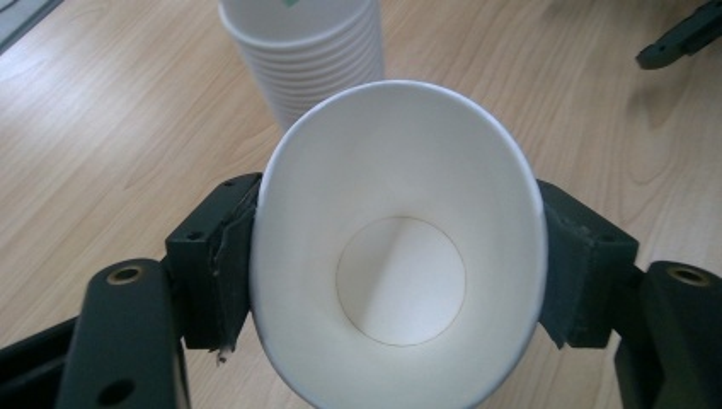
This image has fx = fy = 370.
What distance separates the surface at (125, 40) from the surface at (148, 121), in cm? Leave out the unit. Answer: 10.1
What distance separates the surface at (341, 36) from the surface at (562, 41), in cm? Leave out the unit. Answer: 18.9
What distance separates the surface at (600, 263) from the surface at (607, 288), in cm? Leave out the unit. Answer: 0.6
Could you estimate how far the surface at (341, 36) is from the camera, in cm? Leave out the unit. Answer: 15.7
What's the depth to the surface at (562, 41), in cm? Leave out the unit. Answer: 26.1
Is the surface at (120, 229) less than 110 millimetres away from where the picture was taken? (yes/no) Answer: no
